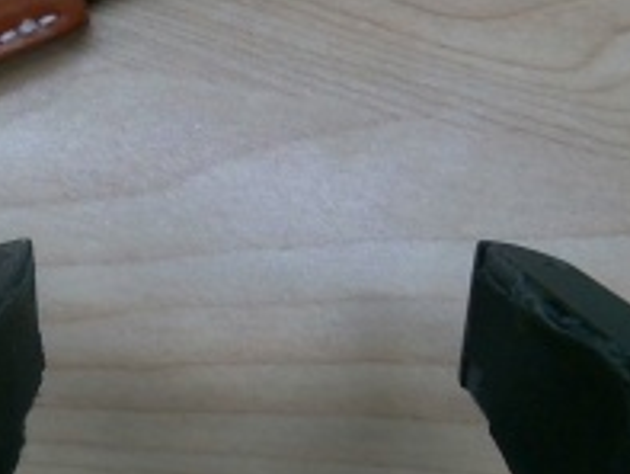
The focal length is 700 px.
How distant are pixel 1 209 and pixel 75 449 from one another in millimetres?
44

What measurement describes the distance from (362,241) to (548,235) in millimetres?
34

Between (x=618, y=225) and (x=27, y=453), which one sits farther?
(x=618, y=225)

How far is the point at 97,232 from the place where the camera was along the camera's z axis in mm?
119

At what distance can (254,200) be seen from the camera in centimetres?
12.6

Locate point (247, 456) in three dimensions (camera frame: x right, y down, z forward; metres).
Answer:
(-0.012, 0.038, 0.119)

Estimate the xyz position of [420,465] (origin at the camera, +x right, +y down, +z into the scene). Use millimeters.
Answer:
(18, 40, 125)

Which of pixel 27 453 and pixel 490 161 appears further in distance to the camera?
pixel 490 161

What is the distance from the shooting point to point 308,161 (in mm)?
128

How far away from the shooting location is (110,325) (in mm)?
118

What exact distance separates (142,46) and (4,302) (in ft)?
0.213

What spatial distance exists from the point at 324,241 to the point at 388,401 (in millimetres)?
30

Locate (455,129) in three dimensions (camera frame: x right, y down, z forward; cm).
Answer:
(2.5, -2.0, 13.5)

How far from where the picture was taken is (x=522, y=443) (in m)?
0.089

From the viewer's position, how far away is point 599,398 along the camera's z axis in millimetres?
76

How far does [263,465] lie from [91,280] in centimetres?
4.4

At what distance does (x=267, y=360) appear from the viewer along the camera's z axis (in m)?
0.122

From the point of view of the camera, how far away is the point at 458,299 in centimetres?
13.0

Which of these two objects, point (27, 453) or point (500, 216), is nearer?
point (27, 453)

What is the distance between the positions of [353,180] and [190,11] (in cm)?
4.4

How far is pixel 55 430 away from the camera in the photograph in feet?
0.372
